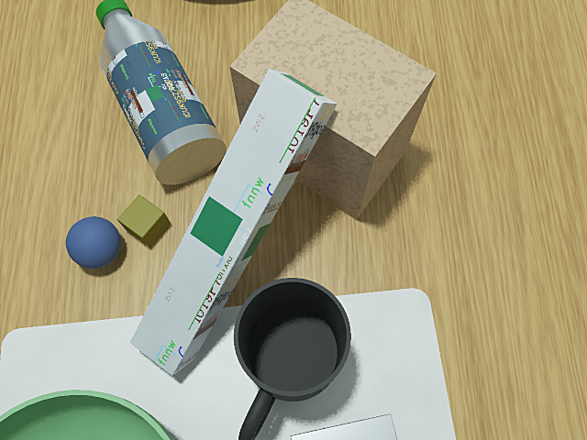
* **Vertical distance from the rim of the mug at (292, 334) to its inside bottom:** 0.085m
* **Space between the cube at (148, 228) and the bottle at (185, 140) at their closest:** 0.018m
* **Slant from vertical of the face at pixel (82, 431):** 48°
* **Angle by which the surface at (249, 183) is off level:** 35°
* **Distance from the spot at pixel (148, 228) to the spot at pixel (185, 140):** 0.078m
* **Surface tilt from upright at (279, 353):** 90°
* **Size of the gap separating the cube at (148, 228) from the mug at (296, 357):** 0.112m
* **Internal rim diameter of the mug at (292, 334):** 0.071m
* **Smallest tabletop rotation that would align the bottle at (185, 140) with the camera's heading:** 28°
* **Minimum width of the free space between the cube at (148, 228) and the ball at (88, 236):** 0.005m
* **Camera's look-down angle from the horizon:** 70°
